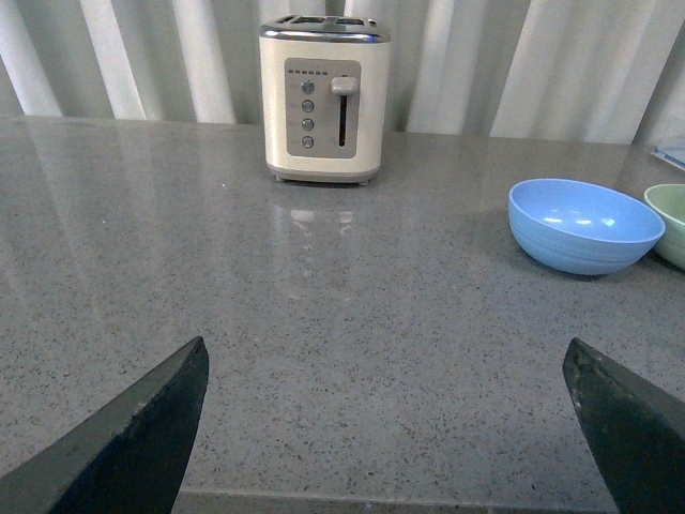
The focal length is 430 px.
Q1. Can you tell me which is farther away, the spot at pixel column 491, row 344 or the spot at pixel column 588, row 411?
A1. The spot at pixel column 491, row 344, by depth.

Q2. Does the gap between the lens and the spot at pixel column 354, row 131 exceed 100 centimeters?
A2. No.

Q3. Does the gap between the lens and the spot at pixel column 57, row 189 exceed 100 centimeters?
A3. No.

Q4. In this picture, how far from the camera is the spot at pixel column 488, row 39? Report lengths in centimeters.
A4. Roughly 70.9 centimeters.

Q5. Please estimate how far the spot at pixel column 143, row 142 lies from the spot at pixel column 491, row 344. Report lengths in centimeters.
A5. Roughly 63.5 centimeters.

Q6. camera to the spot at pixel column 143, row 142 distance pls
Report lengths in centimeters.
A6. It's about 69.8 centimeters away.

